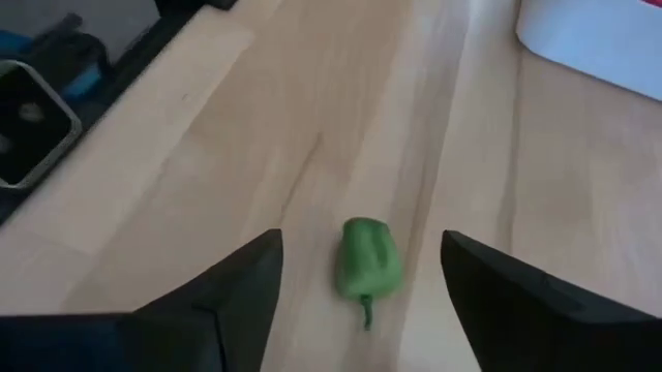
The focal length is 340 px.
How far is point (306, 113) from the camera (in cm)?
20.2
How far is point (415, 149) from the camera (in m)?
0.20
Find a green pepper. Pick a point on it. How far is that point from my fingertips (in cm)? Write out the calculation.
Where the fingertips would meet: pixel (365, 246), depth ≈ 10.9 cm
Green pepper: pixel (368, 278), depth ≈ 13.7 cm
Ahead = object depth - fingertip depth = 13.7 - 10.9 = 2.8 cm
Right of the fingertips ≈ 0.4 cm
Down from the fingertips ≈ 1.8 cm
Straight-line distance = √(ahead² + right² + down²) = √(2.8² + 0.4² + 1.8²) = 3.4 cm
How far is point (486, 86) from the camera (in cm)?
23.6
